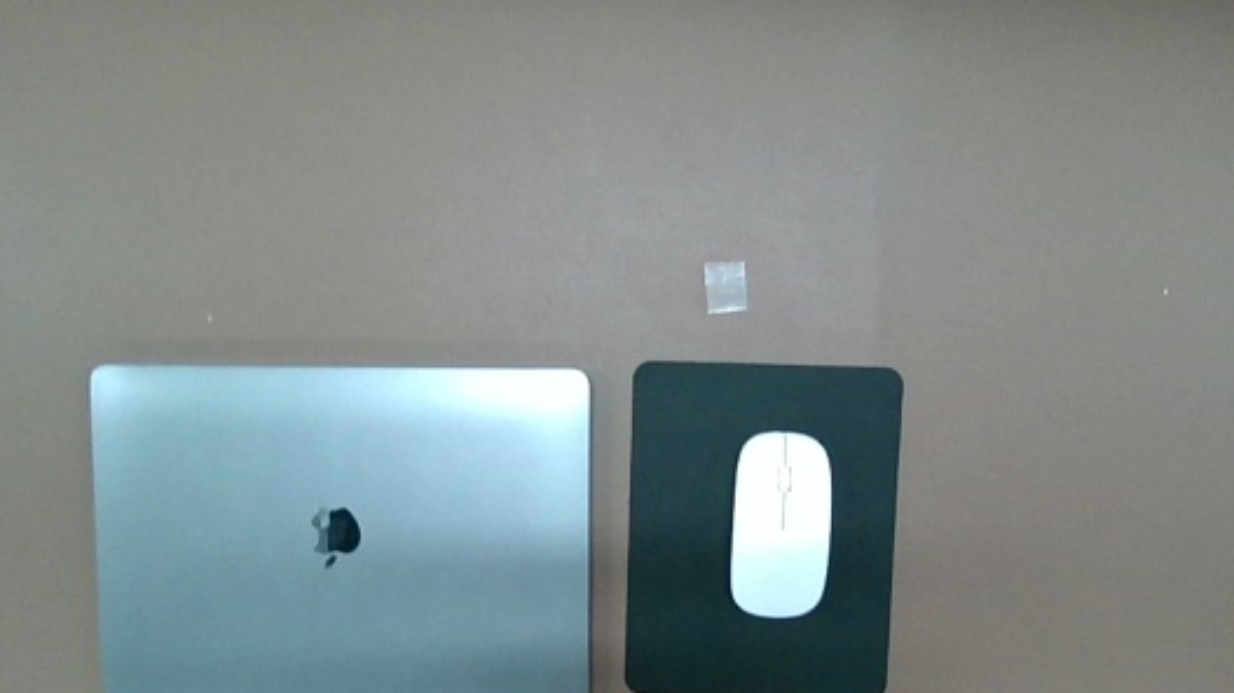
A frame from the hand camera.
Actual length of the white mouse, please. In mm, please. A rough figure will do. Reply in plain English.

It comes to about 114 millimetres.

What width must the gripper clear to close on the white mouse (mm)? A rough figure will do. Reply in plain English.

Approximately 59 millimetres.

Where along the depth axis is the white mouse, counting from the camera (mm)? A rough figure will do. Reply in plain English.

Around 554 millimetres.

